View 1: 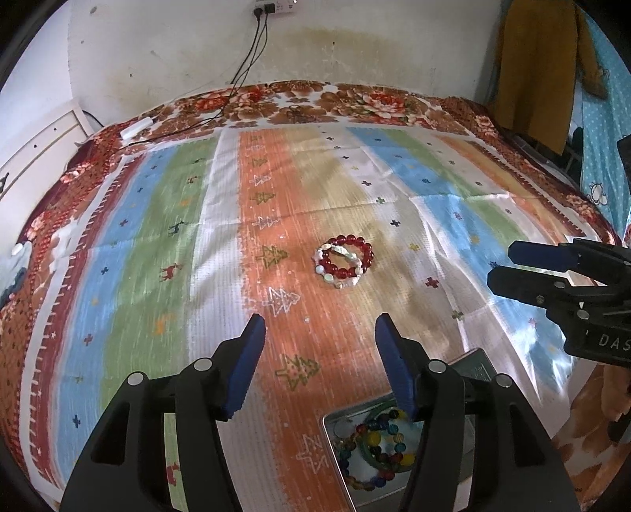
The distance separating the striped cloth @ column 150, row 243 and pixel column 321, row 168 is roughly 34.9cm.
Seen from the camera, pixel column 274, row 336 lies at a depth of 23.5cm.
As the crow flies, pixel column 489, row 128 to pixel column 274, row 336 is 124.6cm.
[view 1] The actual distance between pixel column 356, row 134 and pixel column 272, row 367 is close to 63.9cm.
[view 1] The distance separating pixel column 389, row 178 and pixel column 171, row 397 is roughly 48.9cm.
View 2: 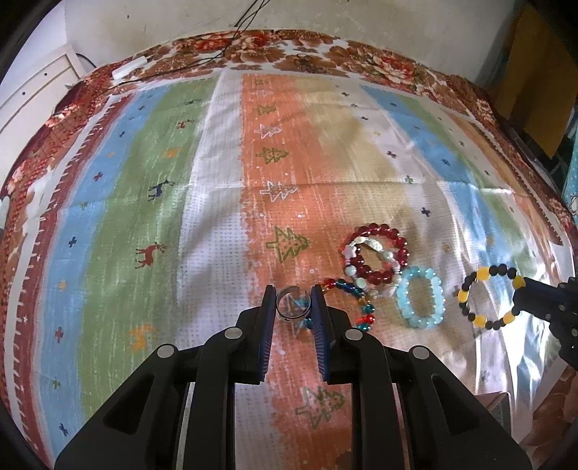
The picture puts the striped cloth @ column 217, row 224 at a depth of 21.3cm.
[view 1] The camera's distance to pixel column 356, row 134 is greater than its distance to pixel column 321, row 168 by 15.7cm.
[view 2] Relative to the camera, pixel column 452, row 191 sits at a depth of 29.4cm.
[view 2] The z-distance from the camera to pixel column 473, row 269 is 22.4cm.
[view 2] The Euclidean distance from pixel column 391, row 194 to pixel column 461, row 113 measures 82.5cm.
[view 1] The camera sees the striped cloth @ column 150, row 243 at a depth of 30.6cm.
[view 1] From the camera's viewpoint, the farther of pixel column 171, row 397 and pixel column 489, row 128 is pixel column 489, row 128.
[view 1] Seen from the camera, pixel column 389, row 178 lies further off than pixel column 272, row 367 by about 24.6cm.
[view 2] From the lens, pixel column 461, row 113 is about 61.8cm away.
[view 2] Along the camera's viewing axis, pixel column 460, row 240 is 24.5cm out.
